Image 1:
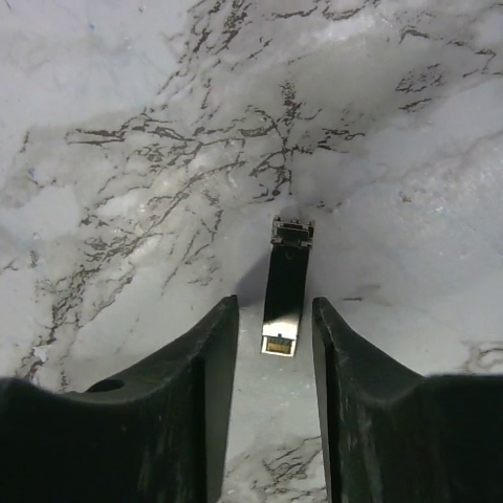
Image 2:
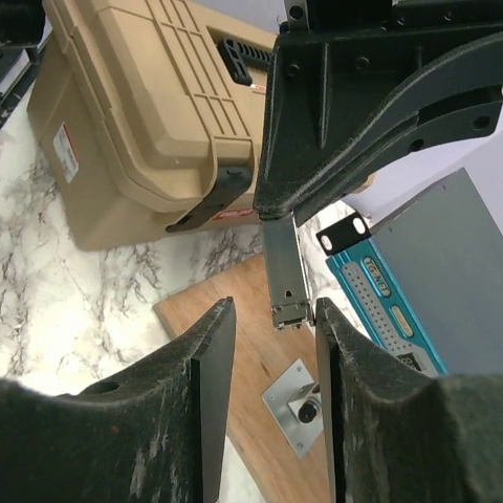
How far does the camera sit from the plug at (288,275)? Roughly 0.145 m.
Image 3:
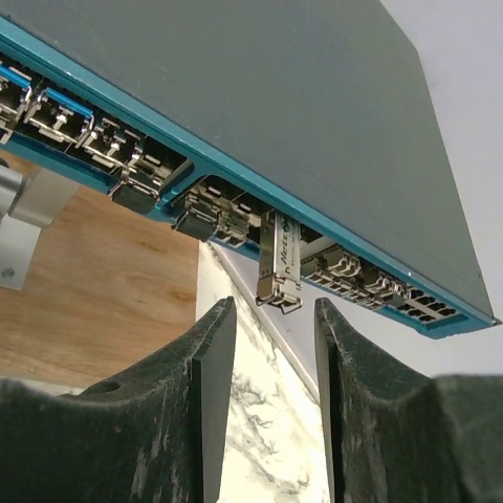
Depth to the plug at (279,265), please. 0.145 m from the camera.
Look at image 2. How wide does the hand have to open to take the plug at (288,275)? Approximately 0.013 m.
